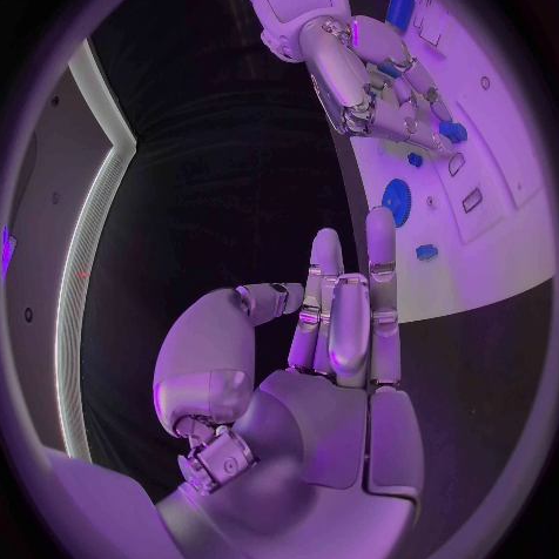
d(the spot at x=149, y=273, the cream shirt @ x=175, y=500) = no cream shirt in view
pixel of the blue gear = x=397, y=199
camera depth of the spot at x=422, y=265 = 6.0 inches
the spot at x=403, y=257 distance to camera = 7.5 inches
